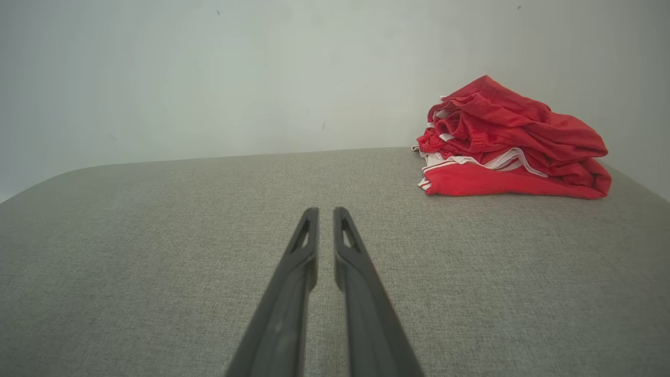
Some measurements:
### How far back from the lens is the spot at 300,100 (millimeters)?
552

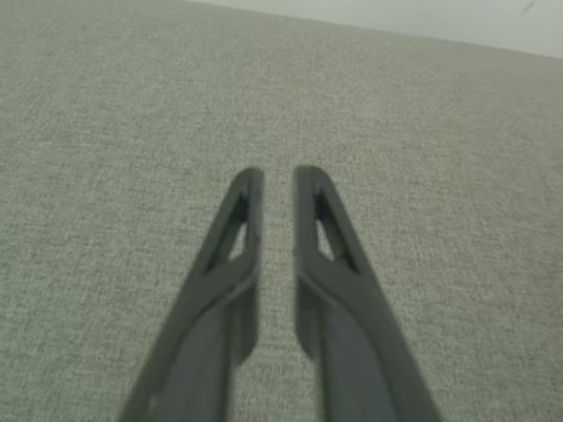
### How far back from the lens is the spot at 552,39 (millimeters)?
633

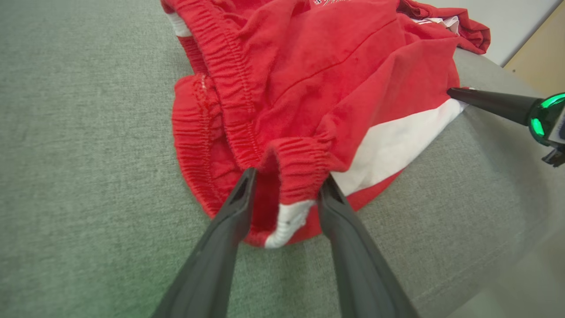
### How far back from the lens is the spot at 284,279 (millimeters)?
97

